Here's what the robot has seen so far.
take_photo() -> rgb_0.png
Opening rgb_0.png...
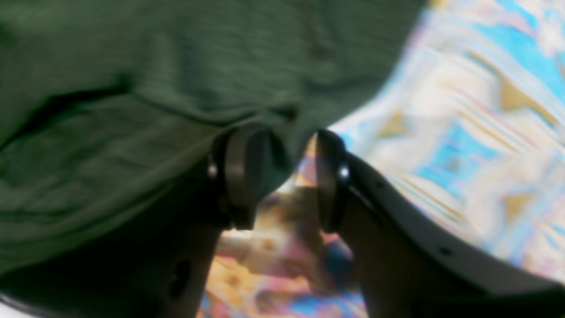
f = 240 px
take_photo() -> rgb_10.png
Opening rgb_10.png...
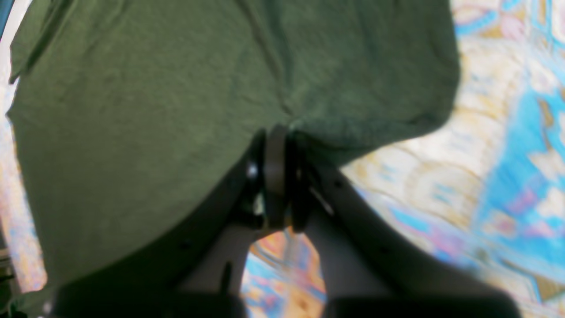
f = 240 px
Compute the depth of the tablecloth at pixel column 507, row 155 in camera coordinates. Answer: 4.6 inches from the camera.
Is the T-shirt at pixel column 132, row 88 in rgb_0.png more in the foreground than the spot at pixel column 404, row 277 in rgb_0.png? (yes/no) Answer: No
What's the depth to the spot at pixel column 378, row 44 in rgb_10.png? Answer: Close to 5.1 inches.
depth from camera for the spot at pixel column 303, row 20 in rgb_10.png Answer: It's roughly 5.9 inches from the lens.
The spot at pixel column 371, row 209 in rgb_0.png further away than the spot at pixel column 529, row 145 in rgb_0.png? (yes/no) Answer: No
